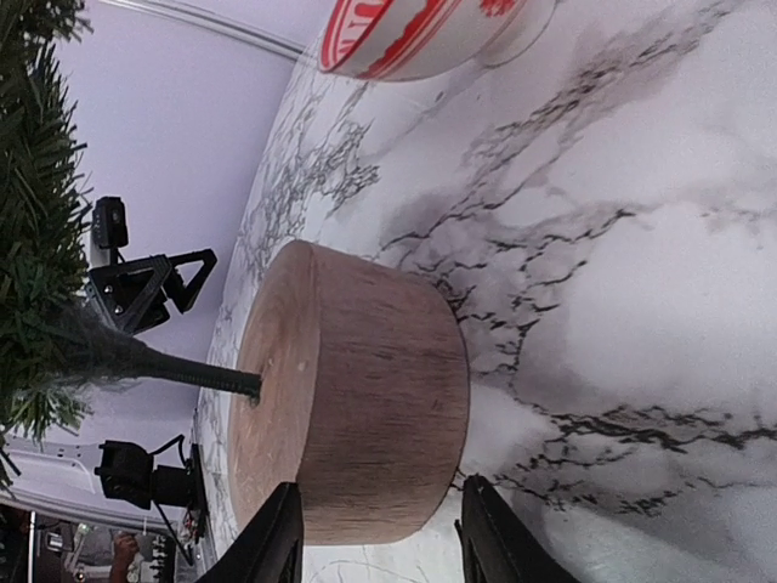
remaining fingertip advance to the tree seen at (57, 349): 3 centimetres
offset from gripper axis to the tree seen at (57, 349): 11 centimetres to the left, 2 centimetres up
